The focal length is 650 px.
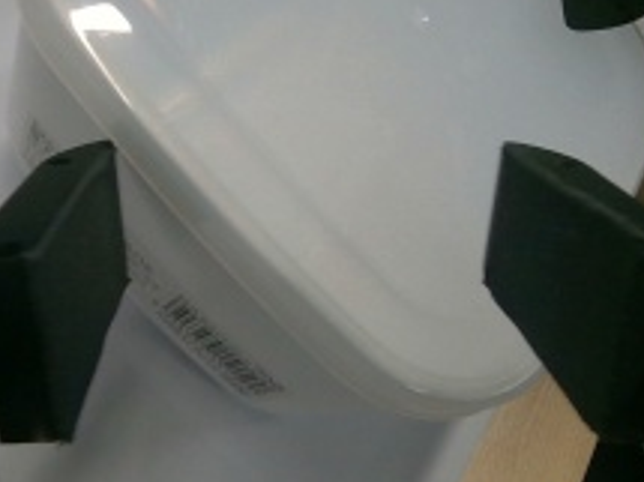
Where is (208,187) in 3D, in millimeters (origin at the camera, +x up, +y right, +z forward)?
(8, -16, 92)

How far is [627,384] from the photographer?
0.240ft

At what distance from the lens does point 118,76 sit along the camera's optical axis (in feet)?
0.293

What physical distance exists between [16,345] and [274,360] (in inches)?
2.28

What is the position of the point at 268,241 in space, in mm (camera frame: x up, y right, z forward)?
(0, -8, 97)

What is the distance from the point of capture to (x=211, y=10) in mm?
103

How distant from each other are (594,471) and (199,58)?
0.184 m

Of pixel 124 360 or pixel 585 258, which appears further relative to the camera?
pixel 124 360

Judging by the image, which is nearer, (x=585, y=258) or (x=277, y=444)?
(x=585, y=258)

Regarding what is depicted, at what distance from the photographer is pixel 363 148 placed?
0.115m

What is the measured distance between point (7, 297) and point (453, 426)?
0.136 m

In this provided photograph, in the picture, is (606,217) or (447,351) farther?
(447,351)

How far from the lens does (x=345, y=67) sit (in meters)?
0.118

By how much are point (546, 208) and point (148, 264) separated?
0.072 meters

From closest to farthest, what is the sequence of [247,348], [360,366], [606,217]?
[606,217]
[360,366]
[247,348]

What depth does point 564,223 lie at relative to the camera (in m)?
0.084

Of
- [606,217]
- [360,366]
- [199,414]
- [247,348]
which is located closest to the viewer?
[606,217]

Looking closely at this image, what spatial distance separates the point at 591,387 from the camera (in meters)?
0.077

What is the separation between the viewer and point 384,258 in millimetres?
109

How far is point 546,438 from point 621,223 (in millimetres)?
151

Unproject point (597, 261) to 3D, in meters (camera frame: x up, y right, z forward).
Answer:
(-0.002, 0.031, 0.078)

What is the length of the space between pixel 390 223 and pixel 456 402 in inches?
1.22

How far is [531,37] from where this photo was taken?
159mm
